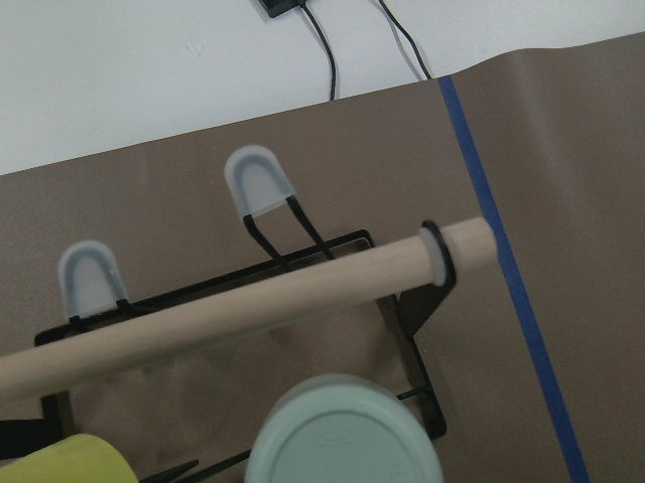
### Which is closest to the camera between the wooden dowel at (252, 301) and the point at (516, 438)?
the wooden dowel at (252, 301)

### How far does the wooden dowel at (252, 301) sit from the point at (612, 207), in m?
0.288 metres

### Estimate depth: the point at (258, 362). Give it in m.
0.301 metres

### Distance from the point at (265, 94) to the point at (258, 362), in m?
0.281 metres

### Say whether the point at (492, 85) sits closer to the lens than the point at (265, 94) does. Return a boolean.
true

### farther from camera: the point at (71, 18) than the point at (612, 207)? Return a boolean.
true

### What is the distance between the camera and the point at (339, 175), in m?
0.336 metres

